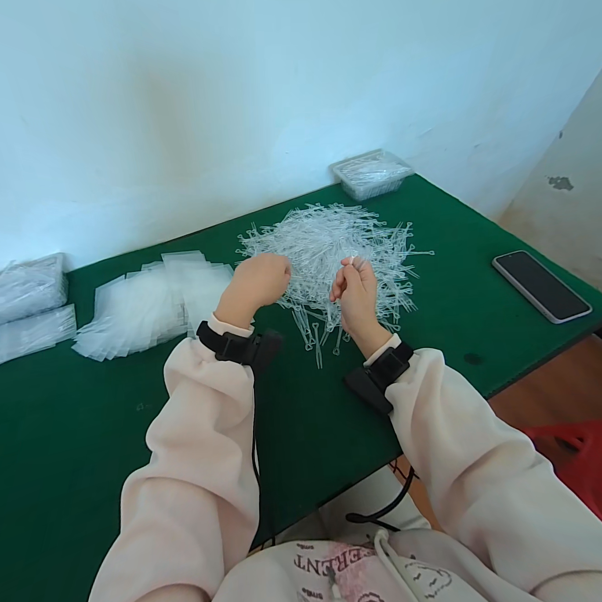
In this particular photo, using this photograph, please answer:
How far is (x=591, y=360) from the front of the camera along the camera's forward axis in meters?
1.079

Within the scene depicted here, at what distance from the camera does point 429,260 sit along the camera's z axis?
0.544m

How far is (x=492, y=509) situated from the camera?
0.236 m

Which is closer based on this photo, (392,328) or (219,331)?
(219,331)

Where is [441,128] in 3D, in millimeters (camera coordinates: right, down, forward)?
(411, -504, 754)

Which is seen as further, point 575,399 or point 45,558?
point 575,399

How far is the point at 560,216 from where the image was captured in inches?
45.35

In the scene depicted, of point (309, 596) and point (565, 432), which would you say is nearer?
point (309, 596)

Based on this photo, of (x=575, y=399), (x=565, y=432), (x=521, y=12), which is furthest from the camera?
(x=575, y=399)

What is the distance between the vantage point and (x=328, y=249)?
54.4cm

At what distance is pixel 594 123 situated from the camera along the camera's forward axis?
1.005 meters

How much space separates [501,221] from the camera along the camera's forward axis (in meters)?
1.356

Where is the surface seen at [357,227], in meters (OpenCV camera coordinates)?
(0.133, -0.173, 0.609)

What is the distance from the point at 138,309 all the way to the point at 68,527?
445 millimetres

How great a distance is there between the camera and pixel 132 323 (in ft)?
1.487

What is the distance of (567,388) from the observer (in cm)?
110.8

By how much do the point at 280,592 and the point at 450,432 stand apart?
228 millimetres

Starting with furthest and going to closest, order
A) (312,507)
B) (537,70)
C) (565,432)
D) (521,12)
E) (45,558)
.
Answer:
(565,432) → (537,70) → (521,12) → (45,558) → (312,507)

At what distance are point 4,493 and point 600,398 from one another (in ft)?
5.915

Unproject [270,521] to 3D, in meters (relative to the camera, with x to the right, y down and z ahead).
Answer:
(-0.038, 0.270, 0.316)

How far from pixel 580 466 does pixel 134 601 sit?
0.918m

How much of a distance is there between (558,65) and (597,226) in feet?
2.185

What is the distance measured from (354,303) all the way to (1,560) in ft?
2.221
